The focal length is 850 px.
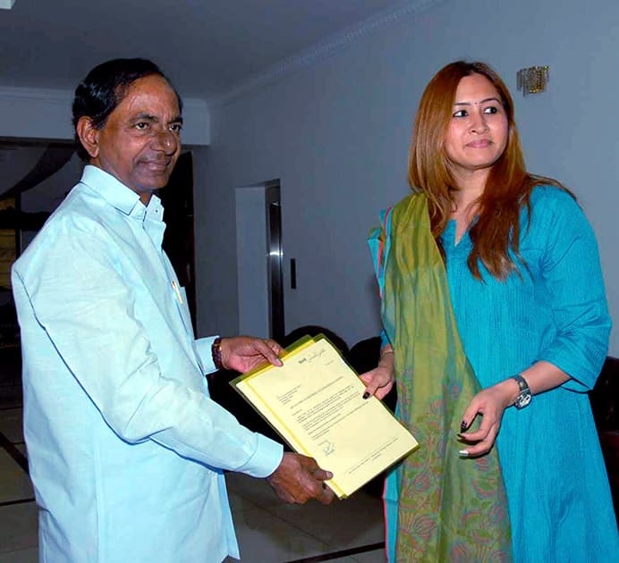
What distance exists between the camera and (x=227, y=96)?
8.44m

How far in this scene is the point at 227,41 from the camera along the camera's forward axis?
651cm

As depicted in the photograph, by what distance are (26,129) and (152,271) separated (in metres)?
6.98

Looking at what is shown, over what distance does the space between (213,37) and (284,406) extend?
4.97m

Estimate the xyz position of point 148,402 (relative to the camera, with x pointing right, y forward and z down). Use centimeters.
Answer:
(-29, 155, 22)

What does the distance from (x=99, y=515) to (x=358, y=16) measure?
4.90 meters

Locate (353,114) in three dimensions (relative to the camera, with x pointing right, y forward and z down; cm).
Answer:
(33, 626, -123)

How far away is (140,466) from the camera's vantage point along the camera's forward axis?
1.65m

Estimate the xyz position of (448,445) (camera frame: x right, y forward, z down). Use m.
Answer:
(0.33, 1.99, 0.38)

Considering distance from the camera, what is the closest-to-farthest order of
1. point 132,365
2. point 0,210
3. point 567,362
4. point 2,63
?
point 132,365 < point 567,362 < point 2,63 < point 0,210

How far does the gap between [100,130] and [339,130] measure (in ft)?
15.6

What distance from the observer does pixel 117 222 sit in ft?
5.63

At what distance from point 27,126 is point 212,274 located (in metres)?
2.33

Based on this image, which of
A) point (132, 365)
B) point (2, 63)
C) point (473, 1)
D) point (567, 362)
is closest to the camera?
point (132, 365)

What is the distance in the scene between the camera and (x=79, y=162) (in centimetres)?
1483

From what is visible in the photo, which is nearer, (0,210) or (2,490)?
(2,490)

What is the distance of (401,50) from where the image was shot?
567cm

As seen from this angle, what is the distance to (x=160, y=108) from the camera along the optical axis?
1.85m

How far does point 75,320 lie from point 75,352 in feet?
0.20

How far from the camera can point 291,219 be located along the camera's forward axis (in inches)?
287

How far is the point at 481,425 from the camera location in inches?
72.2

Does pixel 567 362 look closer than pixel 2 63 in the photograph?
Yes

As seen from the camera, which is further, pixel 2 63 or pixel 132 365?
pixel 2 63
